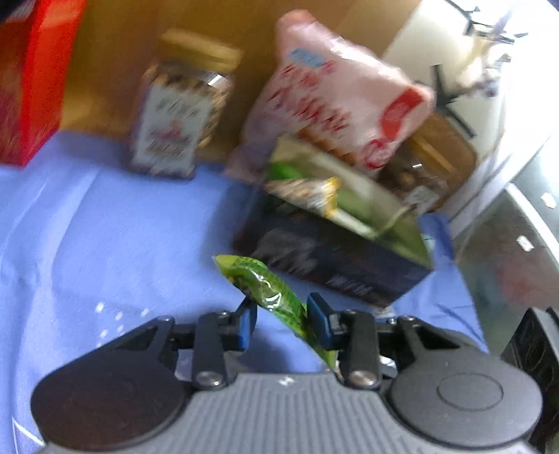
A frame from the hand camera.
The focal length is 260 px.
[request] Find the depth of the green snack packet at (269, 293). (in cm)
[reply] Depth: 14 cm.
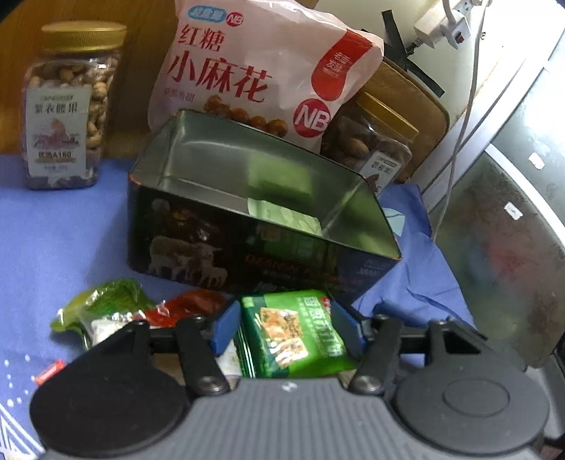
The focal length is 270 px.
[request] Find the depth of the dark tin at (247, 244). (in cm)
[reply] Depth: 17 cm.
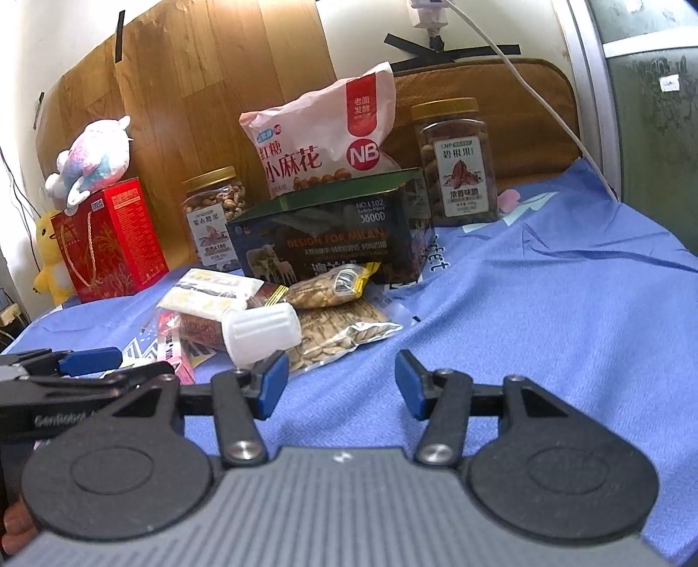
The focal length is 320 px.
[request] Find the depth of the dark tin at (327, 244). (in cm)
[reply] Depth: 30 cm.
